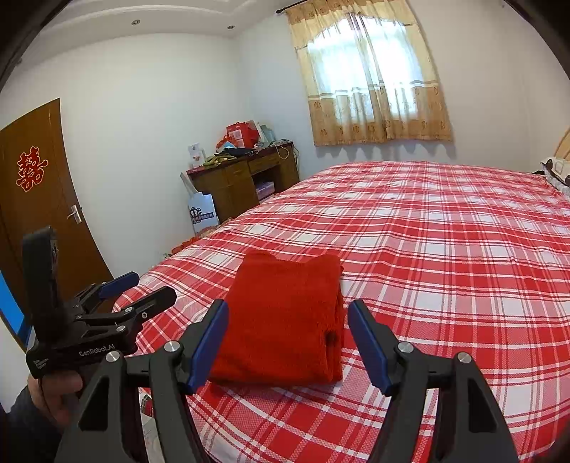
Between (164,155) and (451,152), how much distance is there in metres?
2.762

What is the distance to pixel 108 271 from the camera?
1.398m

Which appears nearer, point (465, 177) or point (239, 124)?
point (465, 177)

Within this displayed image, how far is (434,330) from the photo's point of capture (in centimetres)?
23.1

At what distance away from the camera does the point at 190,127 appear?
1.918 meters

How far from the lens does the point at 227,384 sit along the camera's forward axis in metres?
0.246

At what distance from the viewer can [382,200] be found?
66.9 cm

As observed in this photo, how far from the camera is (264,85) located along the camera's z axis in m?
2.221

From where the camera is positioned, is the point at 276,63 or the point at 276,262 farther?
the point at 276,63

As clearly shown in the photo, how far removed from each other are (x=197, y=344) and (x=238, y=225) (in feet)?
2.202

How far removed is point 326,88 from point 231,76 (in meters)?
1.293

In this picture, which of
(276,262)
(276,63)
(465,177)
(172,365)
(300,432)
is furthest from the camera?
(276,63)

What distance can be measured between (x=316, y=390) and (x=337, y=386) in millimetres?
25

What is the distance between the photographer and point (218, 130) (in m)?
2.201

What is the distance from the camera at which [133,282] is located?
0.706ft

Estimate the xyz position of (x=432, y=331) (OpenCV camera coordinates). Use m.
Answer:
(0.196, 0.115, 0.231)

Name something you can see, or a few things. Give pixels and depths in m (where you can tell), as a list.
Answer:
- white paper bag [202,212]: 2.067 m
- cluttered brown desk [245,177]: 1.965 m
- brown door [39,199]

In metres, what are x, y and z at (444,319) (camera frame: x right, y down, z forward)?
(0.224, 0.105, 0.238)
